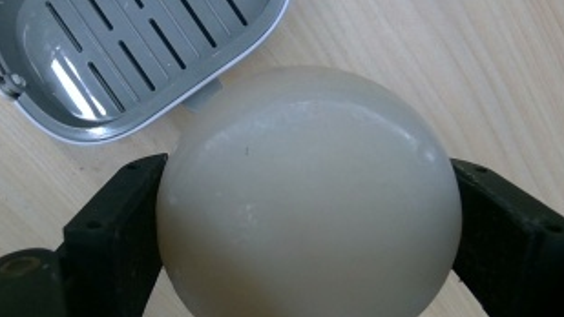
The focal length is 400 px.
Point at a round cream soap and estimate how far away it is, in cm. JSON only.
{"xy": [307, 206], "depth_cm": 7.6}
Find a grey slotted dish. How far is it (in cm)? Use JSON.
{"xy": [103, 22], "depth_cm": 18.9}
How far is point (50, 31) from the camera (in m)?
0.187
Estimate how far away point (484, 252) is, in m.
0.081
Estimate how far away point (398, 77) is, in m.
0.226
